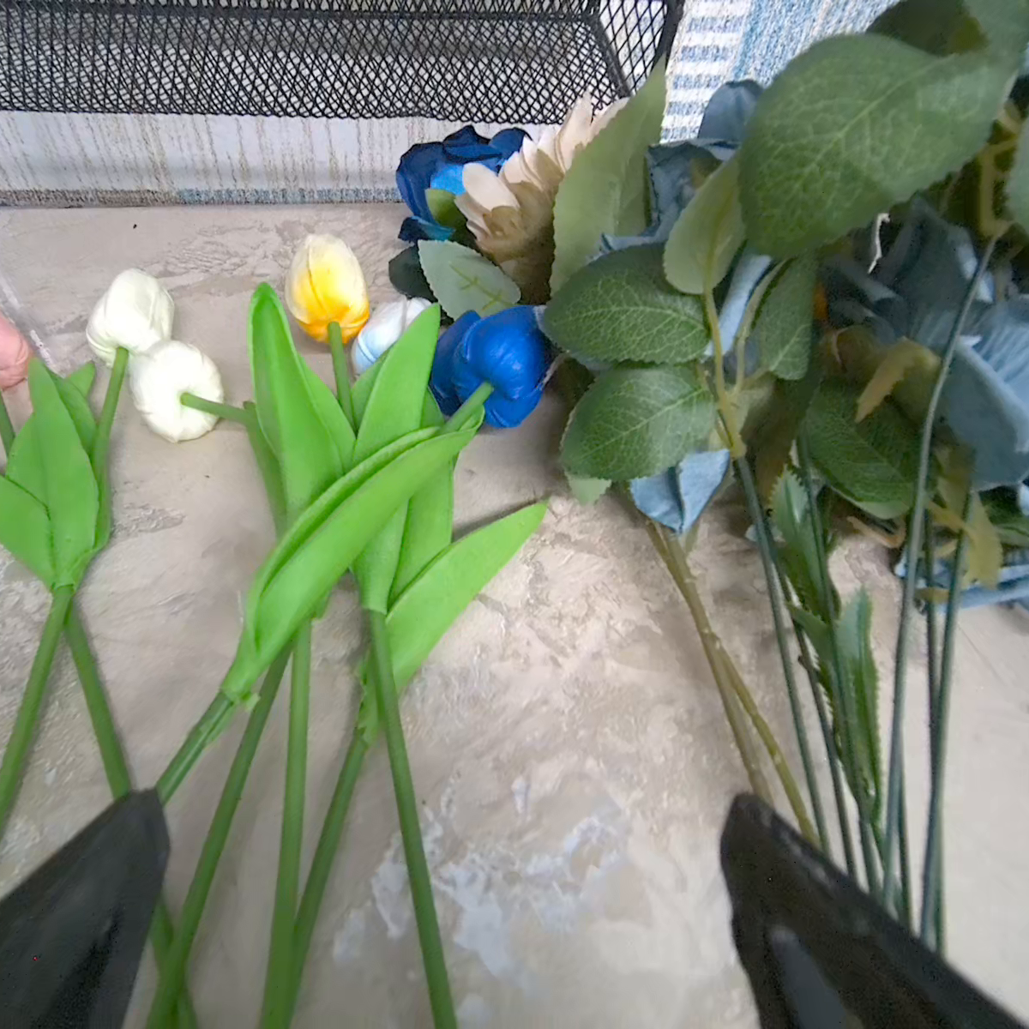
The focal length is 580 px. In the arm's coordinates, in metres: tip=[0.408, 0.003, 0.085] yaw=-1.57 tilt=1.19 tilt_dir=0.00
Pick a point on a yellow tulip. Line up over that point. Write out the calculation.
Yellow tulip: at (323, 280)
Where the gripper would land: (428, 898)
Offset right in the picture: about -0.042 m
Offset up in the picture: about 0.190 m
Picture right, in the arm's axes = (cos(yaw), sin(yaw)) = (cos(-1.57), sin(-1.57)) = (0.001, -1.000)
Picture up, in the arm's axes = (-sin(yaw), cos(yaw)) = (1.000, 0.001)
Move = offset right * picture right + offset up * picture up = -0.042 * (0.001, -1.000) + 0.190 * (1.000, 0.001) = (0.190, 0.042) m
Target = tip + move = (0.408, 0.003) + (0.190, 0.042) = (0.598, 0.045) m
Distance to move = sqrt(0.190^2 + 0.042^2) = 0.195 m
Lined up before the move (within 0.02 m)? 0.195 >= 0.02, so no
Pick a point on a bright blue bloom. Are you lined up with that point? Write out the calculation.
Bright blue bloom: at (495, 348)
Where the gripper would land: (428, 898)
Offset right in the picture: about 0.022 m
Offset up in the picture: about 0.139 m
Picture right, in the arm's axes = (cos(yaw), sin(yaw)) = (cos(-1.57), sin(-1.57)) = (0.001, -1.000)
Picture up, in the arm's axes = (-sin(yaw), cos(yaw)) = (1.000, 0.001)
Move = offset right * picture right + offset up * picture up = 0.022 * (0.001, -1.000) + 0.139 * (1.000, 0.001) = (0.139, -0.022) m
Target = tip + move = (0.408, 0.003) + (0.139, -0.022) = (0.547, -0.019) m
Distance to move = sqrt(0.139^2 + (-0.022)^2) = 0.141 m
Lined up (within 0.02 m)? 0.141 >= 0.02, so no
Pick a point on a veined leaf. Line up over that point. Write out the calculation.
Veined leaf: at (620, 315)
Where the gripper would land: (428, 898)
Offset right in the picture: about 0.053 m
Offset up in the picture: about 0.118 m
Picture right, in the arm's axes = (cos(yaw), sin(yaw)) = (cos(-1.57), sin(-1.57)) = (0.001, -1.000)
Picture up, in the arm's axes = (-sin(yaw), cos(yaw)) = (1.000, 0.001)
Move = offset right * picture right + offset up * picture up = 0.053 * (0.001, -1.000) + 0.118 * (1.000, 0.001) = (0.118, -0.053) m
Target = tip + move = (0.408, 0.003) + (0.118, -0.053) = (0.526, -0.050) m
Distance to move = sqrt(0.118^2 + (-0.053)^2) = 0.129 m
Lined up before the move (within 0.02 m)? 0.129 >= 0.02, so no
